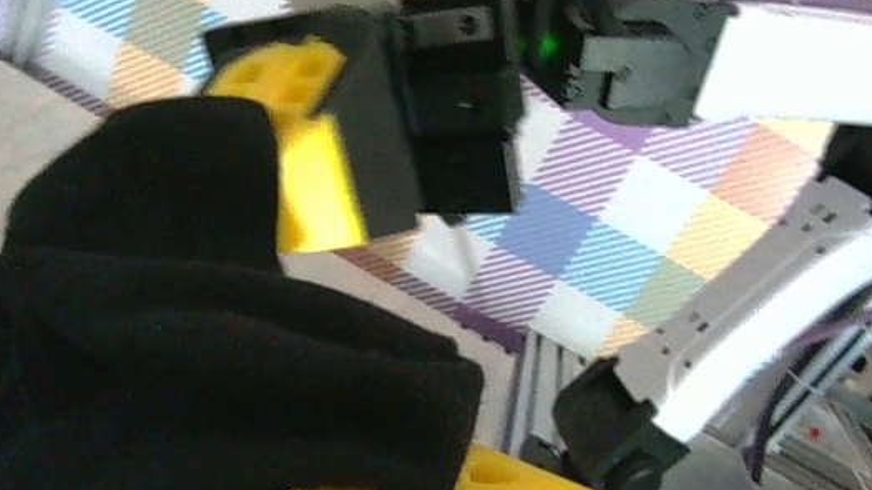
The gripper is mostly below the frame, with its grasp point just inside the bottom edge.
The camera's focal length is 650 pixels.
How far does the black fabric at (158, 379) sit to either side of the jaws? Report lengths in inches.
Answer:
1.4 in to the left
